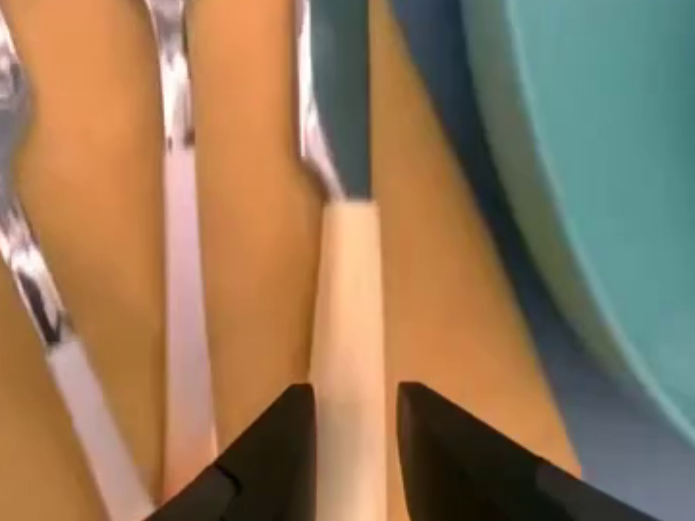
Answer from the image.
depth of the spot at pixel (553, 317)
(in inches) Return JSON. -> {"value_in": 5.9}
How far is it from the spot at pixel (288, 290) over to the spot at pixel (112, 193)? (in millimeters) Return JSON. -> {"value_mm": 34}
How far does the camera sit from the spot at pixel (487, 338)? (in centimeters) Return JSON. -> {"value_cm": 13.3}
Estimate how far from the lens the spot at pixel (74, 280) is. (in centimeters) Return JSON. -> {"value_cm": 9.5}
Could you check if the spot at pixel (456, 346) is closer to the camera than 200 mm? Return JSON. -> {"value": true}
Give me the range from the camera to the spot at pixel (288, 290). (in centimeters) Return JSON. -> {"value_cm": 11.1}
